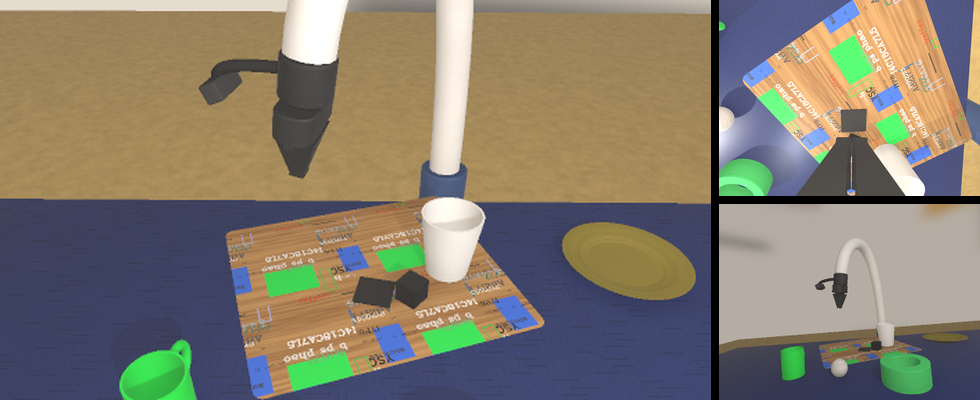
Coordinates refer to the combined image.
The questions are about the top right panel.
<question>Find the depth of pixel (801, 20).</question>
<answer>Close to 25.6 cm.</answer>
<question>Find the depth of the tile at (853, 120).</question>
<answer>Close to 33.2 cm.</answer>
<question>Find the depth of the cup at (900, 169).</question>
<answer>Close to 28.0 cm.</answer>
<question>Find the depth of pixel (919, 14).</question>
<answer>Close to 26.2 cm.</answer>
<question>Find the depth of pixel (832, 11).</question>
<answer>Close to 25.4 cm.</answer>
